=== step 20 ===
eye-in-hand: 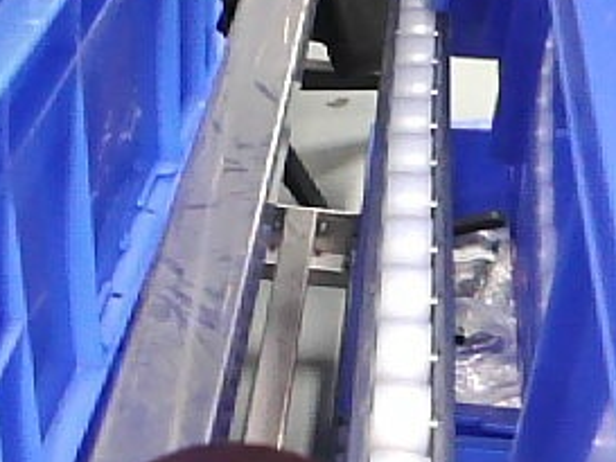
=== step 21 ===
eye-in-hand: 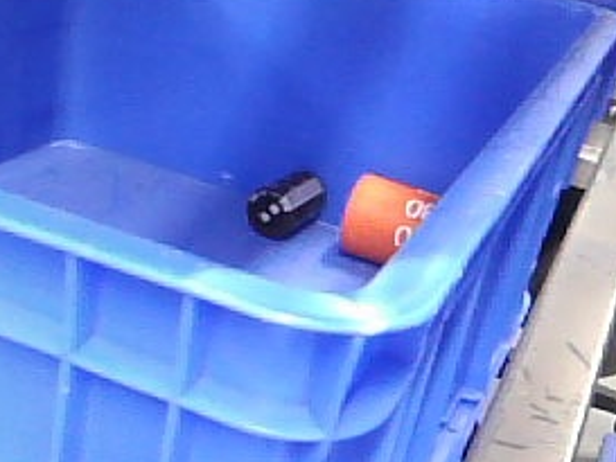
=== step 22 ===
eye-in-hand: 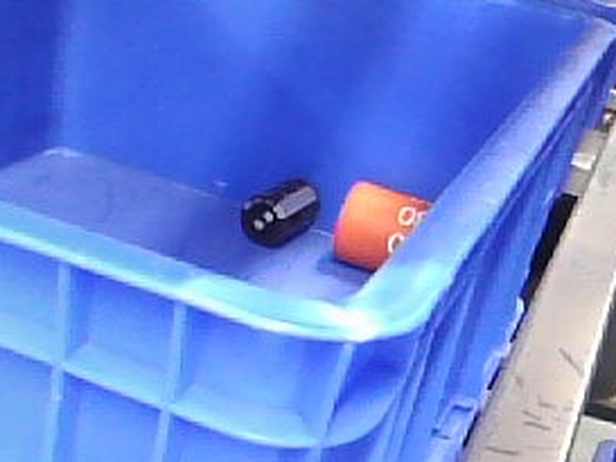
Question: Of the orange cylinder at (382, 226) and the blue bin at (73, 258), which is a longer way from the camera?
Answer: orange cylinder

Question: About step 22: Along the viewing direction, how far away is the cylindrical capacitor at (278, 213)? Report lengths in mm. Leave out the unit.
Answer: 614

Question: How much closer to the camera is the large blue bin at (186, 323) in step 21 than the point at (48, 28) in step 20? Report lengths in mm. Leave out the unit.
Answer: 75

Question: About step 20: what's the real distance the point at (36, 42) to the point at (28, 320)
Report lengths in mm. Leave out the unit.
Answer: 78

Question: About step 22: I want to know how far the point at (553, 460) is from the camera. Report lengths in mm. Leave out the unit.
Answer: 456

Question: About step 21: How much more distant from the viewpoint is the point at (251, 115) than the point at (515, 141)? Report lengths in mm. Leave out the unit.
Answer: 326

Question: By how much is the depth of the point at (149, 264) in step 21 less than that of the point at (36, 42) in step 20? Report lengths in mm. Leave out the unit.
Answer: 64

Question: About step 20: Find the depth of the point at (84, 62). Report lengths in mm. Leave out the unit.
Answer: 325

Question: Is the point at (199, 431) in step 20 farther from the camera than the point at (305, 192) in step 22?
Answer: no

